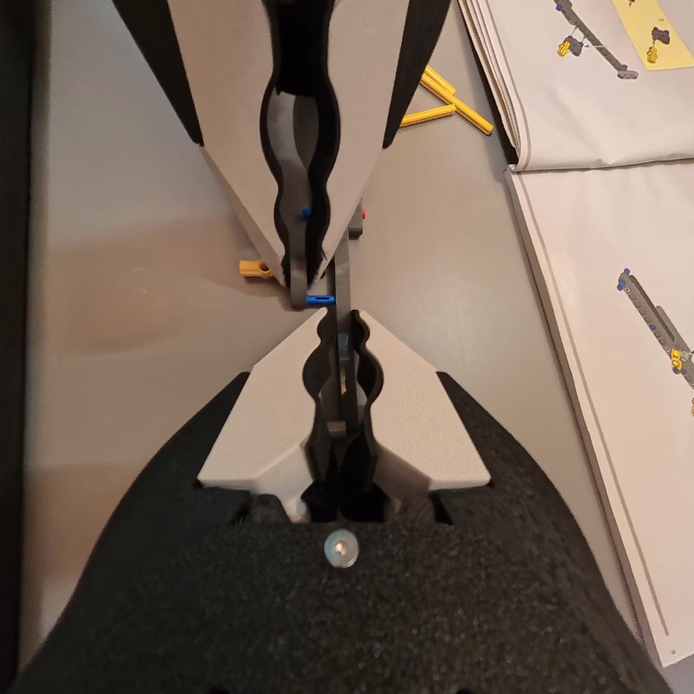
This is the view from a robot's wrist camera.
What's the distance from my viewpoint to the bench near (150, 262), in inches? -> The bench near (150, 262) sits 5.7 in from the camera.
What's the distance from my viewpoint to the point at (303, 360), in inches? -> The point at (303, 360) sits 3.9 in from the camera.
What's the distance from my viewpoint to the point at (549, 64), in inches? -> The point at (549, 64) sits 7.6 in from the camera.
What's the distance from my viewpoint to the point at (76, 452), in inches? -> The point at (76, 452) sits 5.0 in from the camera.
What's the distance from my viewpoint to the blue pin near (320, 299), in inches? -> The blue pin near (320, 299) sits 5.8 in from the camera.
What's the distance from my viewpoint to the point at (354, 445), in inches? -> The point at (354, 445) sits 5.6 in from the camera.
